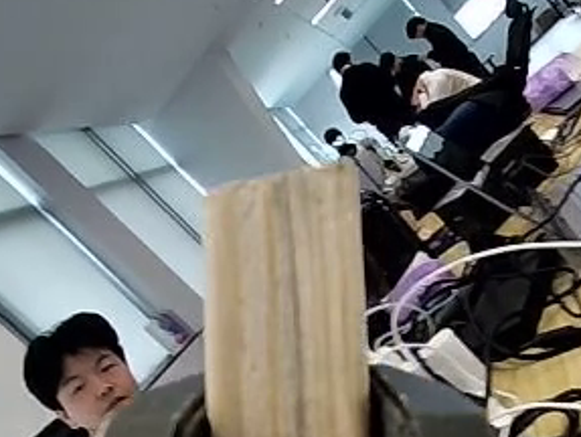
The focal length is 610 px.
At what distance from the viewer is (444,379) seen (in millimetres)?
558

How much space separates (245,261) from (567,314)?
62.0cm

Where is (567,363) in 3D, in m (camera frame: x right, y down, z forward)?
(0.253, 0.131, 0.545)

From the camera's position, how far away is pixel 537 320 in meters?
0.664

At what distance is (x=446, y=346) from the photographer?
0.567 meters

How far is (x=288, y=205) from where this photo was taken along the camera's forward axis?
9.1 cm

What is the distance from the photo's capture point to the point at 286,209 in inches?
3.58

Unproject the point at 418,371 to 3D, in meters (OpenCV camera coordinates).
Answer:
(0.123, 0.145, 0.571)

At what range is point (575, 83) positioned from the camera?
5.268 feet

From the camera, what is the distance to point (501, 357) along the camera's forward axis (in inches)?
25.26

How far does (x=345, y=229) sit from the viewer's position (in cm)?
8.9

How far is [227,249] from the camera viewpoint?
0.293 feet

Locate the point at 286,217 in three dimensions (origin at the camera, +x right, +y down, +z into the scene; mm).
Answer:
(-1, 0, 90)
